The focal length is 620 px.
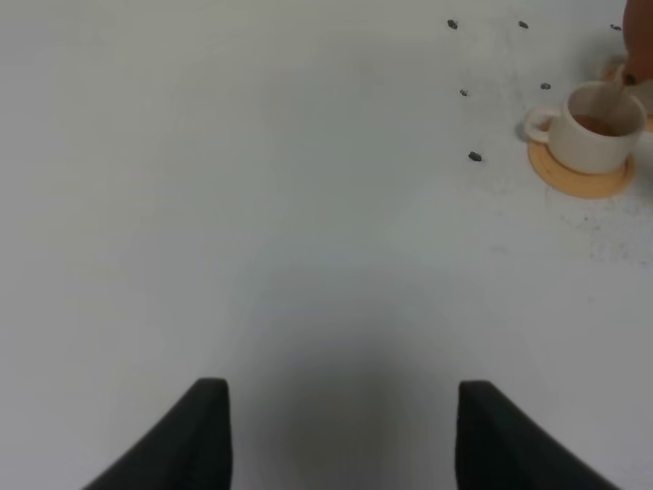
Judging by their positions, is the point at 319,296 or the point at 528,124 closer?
the point at 319,296

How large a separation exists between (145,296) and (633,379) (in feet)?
0.933

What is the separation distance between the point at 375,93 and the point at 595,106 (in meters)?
0.154

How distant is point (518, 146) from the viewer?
1.461 feet

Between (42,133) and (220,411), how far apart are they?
37.3cm

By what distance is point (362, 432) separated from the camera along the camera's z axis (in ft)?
1.085

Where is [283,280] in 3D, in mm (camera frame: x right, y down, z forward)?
(-30, 19, 375)

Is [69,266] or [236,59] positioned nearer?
[69,266]

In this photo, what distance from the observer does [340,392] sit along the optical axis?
34.1cm

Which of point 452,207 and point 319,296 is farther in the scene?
point 452,207

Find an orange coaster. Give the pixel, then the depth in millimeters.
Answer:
[576, 174], 427 millimeters

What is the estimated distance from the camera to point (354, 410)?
33.6cm

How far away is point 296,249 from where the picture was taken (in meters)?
0.387

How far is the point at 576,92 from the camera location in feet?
1.388

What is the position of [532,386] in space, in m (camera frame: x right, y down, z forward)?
(0.112, 0.077, 0.350)

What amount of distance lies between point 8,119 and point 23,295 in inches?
5.54

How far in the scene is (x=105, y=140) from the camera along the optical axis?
1.386 feet

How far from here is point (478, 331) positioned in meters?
0.366
